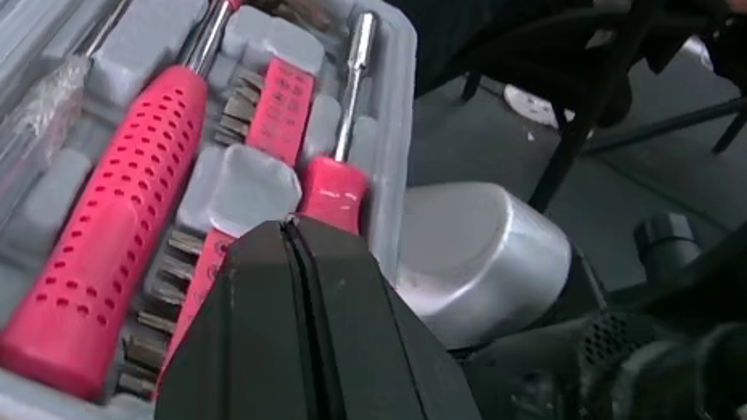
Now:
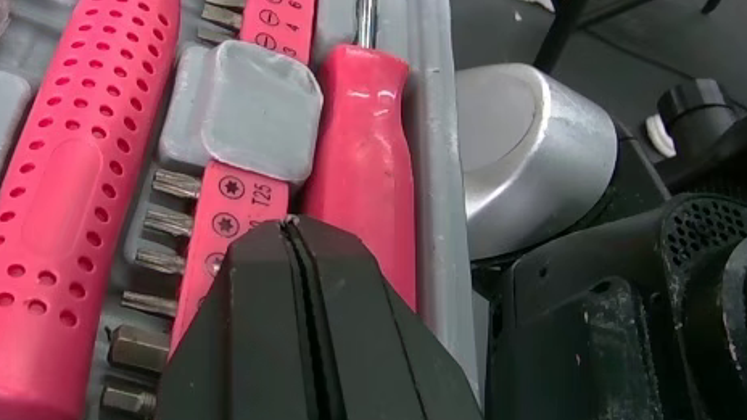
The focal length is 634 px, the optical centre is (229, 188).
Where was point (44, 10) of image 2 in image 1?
[105, 108]
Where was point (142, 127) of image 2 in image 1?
[166, 200]
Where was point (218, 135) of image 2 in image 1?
[219, 212]
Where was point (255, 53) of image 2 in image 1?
[254, 156]
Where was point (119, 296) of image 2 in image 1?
[136, 315]
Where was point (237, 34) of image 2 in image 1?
[243, 140]
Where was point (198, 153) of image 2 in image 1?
[204, 222]
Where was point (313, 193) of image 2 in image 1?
hidden
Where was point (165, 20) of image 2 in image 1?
[191, 125]
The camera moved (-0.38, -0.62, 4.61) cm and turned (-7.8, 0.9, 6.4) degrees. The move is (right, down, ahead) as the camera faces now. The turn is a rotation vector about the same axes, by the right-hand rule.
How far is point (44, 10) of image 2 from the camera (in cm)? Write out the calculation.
Match in image 1: (105, 108)
Lens distortion: small
Corrected for the turn = (105, 108) rotated by (7.8, -0.9, -6.4) degrees = (78, 33)
Disparity in x = 78 − 44 = 34 px
Pixels from centre = 78 − 229 = -151 px
Depth = (focal length × move right − pixels from centre × move ahead) / disparity = (634 × (-0.38) − (-151) × 4.61) / 34 = (-240.92 − (-696.11)) / 34 = 455.19 / 34 = 13.4 cm
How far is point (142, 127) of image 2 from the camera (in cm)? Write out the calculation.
Match in image 1: (166, 200)
Lens distortion: small
Corrected for the turn = (166, 200) rotated by (7.8, -0.9, -6.4) degrees = (152, 121)
Disparity in x = 152 − 142 = 10 px
Pixels from centre = 152 − 229 = -77 px
Depth = (focal length × move right − pixels from centre × move ahead) / disparity = (634 × (-0.38) − (-77) × 4.61) / 10 = (-240.92 − (-354.97)) / 10 = 114.05 / 10 = 11.4 cm
